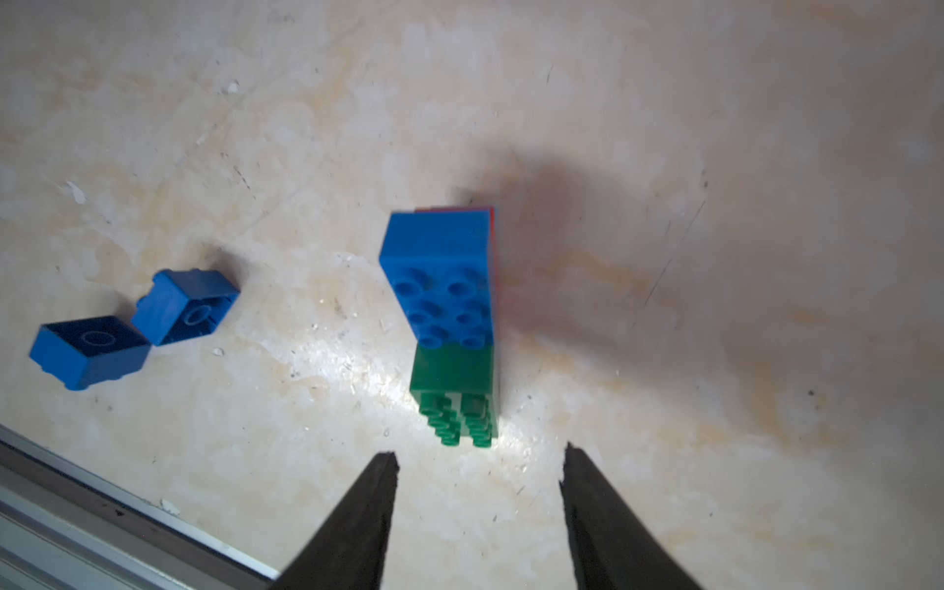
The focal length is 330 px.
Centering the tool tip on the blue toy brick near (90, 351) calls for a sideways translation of 21 cm to the left.
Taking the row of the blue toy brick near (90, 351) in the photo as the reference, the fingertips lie below it.
